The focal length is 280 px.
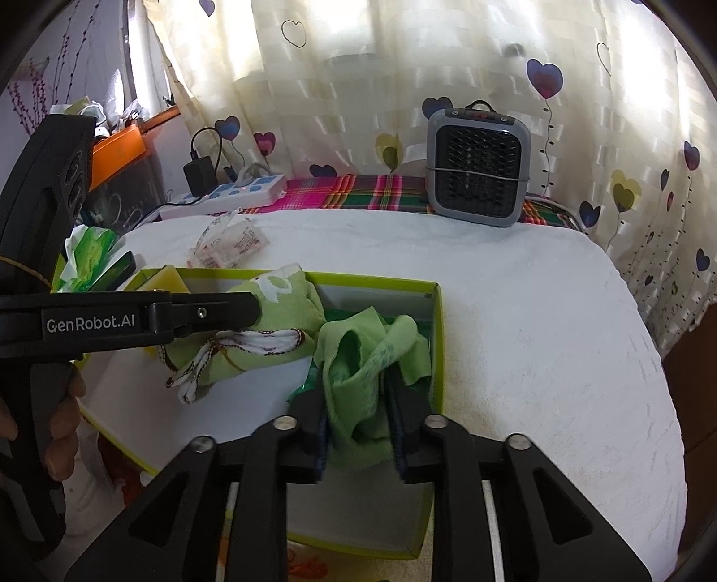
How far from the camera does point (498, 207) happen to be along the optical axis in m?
0.262

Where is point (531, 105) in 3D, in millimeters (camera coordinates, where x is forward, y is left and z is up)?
(270, -260, 290)

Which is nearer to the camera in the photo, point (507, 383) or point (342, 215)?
point (507, 383)

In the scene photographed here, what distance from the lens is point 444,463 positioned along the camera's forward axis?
0.202 ft

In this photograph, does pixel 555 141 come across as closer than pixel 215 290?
No

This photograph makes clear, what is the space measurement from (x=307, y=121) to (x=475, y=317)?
38.1 cm

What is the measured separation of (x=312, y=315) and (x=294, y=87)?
37.1cm

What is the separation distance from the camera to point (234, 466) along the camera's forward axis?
6.5 centimetres

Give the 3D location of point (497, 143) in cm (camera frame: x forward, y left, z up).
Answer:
(22.2, -14.4, 16.1)

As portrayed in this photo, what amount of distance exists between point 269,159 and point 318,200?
16.9 centimetres

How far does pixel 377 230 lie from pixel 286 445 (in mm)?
249

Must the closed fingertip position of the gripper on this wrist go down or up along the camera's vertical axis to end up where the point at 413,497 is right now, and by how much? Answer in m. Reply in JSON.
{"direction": "down", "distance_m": 0.059}

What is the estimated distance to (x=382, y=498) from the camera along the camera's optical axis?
4.26 inches

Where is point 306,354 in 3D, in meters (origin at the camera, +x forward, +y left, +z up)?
(0.152, 0.028, -0.031)

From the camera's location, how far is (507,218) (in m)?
0.265

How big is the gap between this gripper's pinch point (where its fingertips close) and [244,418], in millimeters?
76

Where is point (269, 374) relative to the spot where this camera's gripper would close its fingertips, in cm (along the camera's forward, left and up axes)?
(3.4, 5.6, -1.0)

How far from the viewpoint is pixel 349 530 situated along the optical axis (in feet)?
0.322

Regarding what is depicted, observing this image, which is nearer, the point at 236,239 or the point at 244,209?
the point at 236,239

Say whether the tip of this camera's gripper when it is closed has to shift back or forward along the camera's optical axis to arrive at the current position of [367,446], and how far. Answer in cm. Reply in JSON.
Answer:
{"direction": "back", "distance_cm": 3.1}

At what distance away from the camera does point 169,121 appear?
1.296ft

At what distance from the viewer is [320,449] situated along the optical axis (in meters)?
0.074

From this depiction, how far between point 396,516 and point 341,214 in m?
0.303

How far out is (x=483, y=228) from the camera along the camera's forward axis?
27.8 centimetres

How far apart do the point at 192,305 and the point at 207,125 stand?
43.3 centimetres

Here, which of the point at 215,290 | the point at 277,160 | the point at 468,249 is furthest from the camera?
the point at 277,160

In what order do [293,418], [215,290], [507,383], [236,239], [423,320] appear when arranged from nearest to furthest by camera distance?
[293,418] < [507,383] < [423,320] < [215,290] < [236,239]
